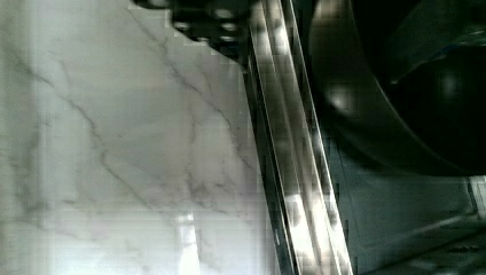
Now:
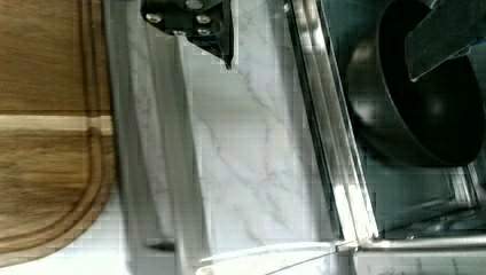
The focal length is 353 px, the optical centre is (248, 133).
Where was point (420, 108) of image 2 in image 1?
[425, 90]
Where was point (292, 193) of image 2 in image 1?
[232, 216]
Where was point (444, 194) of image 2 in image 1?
[461, 209]
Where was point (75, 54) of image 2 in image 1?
out of view
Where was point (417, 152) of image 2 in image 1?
[417, 156]
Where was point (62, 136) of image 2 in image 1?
out of view
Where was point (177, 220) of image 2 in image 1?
out of view
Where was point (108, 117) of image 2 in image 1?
out of view
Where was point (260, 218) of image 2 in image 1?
[173, 259]
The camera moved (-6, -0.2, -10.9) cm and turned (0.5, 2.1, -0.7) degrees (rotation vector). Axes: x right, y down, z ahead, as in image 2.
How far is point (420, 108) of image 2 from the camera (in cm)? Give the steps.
In image 1: (425, 90)
Lens distortion: small
Corrected for the turn = (425, 90) rotated by (-0.5, -2.1, 0.7) degrees = (409, 96)
Disparity in y = 96 − 108 = -12 px
Pixels from centre = 96 − 133 = -37 px
Depth = (focal length × move down − pixels from centre × move ahead) / disparity = (353 × (-0.2) − (-37) × (-10.9)) / (-12) = (-70.6 − 403.3) / (-12) = -473.9 / (-12) = 39.5 cm
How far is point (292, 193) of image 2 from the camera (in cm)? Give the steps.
In image 1: (232, 216)
Lens distortion: small
Corrected for the turn = (232, 216) rotated by (-0.5, -2.1, 0.7) degrees = (218, 219)
Disparity in x = 218 − 292 = -74 px
Pixels from centre = 218 − 248 = -30 px
Depth = (focal length × move right − pixels from centre × move ahead) / disparity = (353 × (-6) − (-30) × (-10.9)) / (-74) = (-2118 − 327) / (-74) = -2445 / (-74) = 33.0 cm
